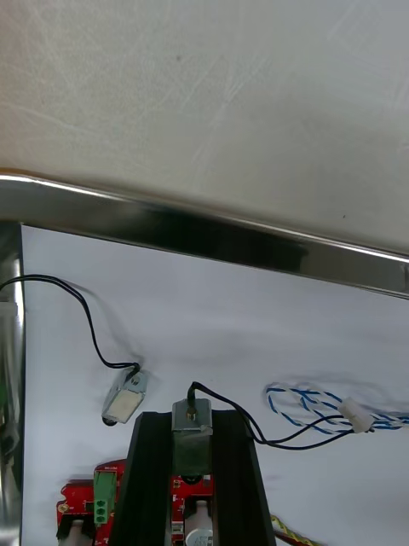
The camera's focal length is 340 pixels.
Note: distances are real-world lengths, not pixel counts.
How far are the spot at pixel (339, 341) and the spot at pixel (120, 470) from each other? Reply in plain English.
Measured in 3D, the distance from the spot at pixel (339, 341) to the spot at pixel (120, 470) is 0.121 m.

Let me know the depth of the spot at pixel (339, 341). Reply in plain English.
The distance between the lens and the spot at pixel (339, 341) is 0.135 m.

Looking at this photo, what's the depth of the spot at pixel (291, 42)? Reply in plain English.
The depth at the spot at pixel (291, 42) is 0.091 m.

